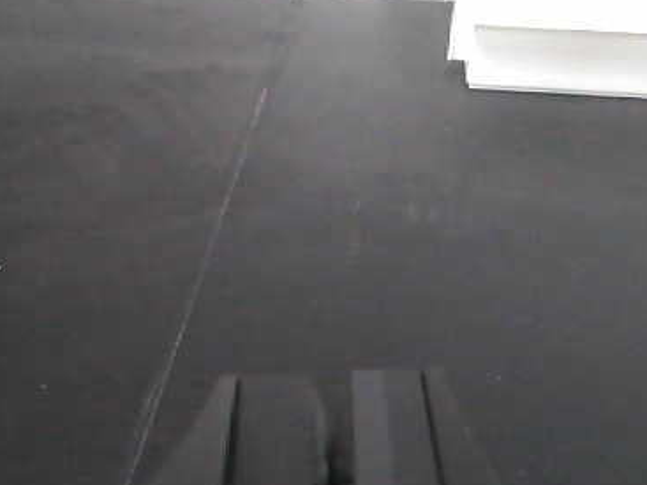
Guess how far the point at <184, 332> is from the lens. Use centimeters.
36.9 centimetres
i need the depth for the point at <327, 71>
Use centimeters.
60.5 centimetres
is the point at <124, 57> closer than 80 centimetres to the camera
Write 1 for yes and 0 for no.
1
Tell me the depth offset from the point at <614, 440> to the point at <189, 110>. Use centimeters.
22.0 centimetres
What's the camera-distance offset of the point at <223, 134> beyond the point at <499, 231>? Use centimeters.
8.1 centimetres
